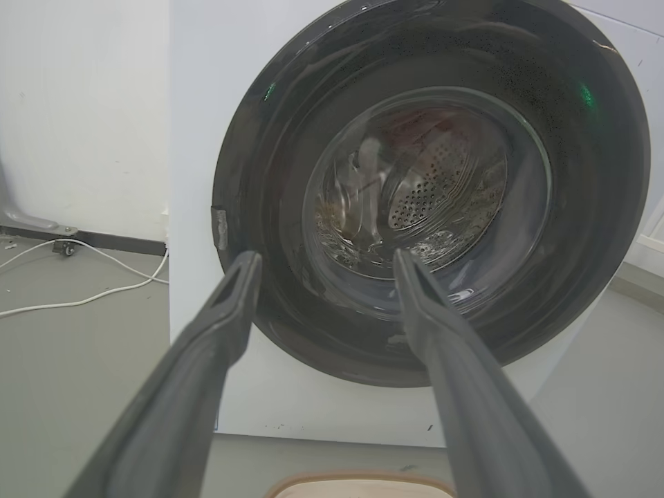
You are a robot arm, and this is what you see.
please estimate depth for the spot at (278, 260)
~410 mm
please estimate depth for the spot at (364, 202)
~451 mm
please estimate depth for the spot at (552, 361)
~547 mm
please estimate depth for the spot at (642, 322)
~1225 mm
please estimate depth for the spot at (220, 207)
~365 mm
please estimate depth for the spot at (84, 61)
~790 mm
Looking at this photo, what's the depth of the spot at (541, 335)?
~459 mm
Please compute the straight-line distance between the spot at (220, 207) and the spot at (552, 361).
~567 mm
